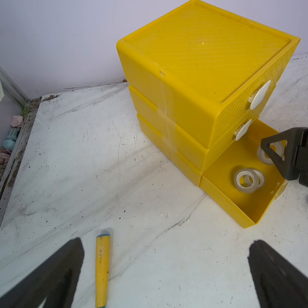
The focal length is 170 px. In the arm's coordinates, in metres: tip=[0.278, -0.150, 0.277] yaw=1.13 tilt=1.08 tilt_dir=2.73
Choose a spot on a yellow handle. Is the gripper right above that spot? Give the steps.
Yellow handle: pixel (103, 268)
Going straight down, the gripper lands at: (176, 270)
Error right in the picture ≈ -0.126 m
Error up in the picture ≈ 0.002 m
Picture right, in the arm's axes = (cos(yaw), sin(yaw)) = (cos(1.13), sin(1.13)) = (0.427, 0.904)
Picture up, in the arm's axes = (-sin(yaw), cos(yaw)) = (-0.904, 0.427)
Move = error right · picture right + error up · picture up = -0.126 · (0.427, 0.904) + 0.002 · (-0.904, 0.427) = (-0.056, -0.113) m
New position = tip + move = (0.278, -0.150) + (-0.056, -0.113) = (0.222, -0.263) m
Length of the move = √((-0.056)² + (-0.113)²) = 0.126 m
Lined up (within 0.02 m)? 0.126 ≥ 0.02, so no
